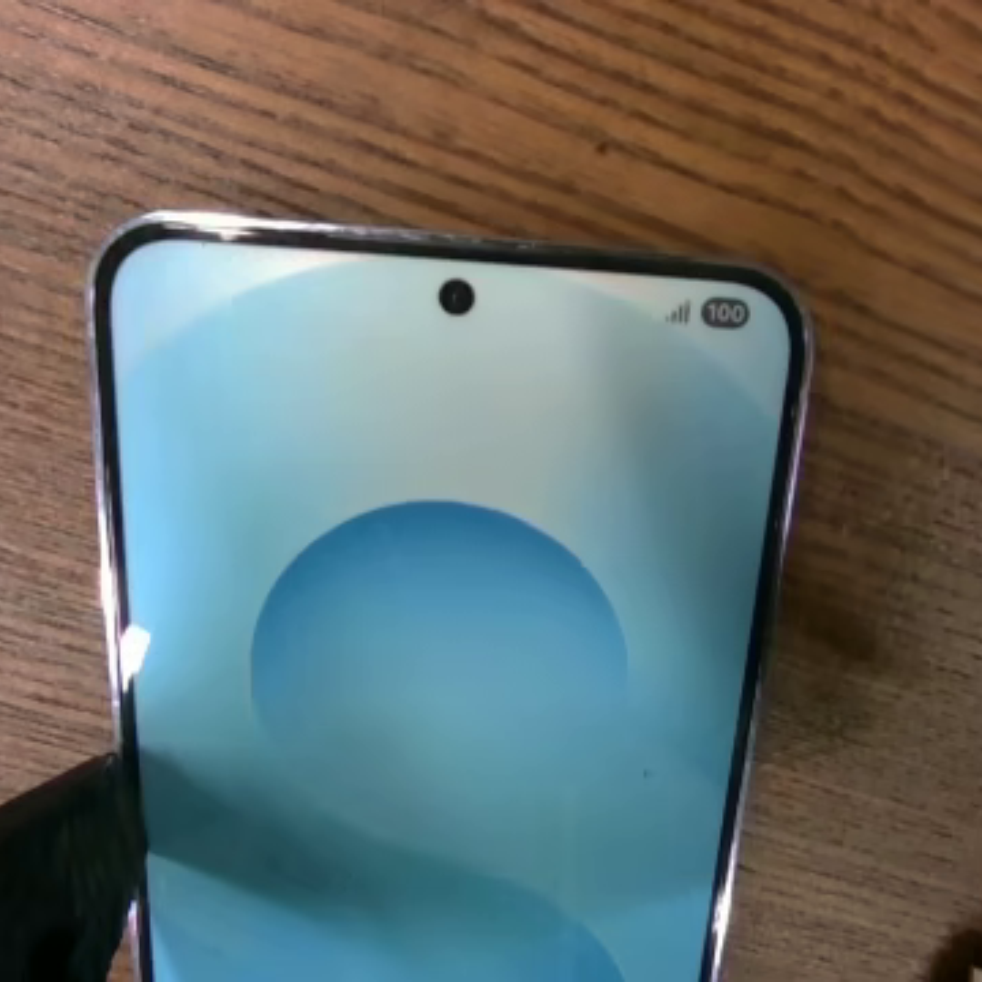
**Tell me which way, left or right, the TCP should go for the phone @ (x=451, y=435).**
Left, that's it.

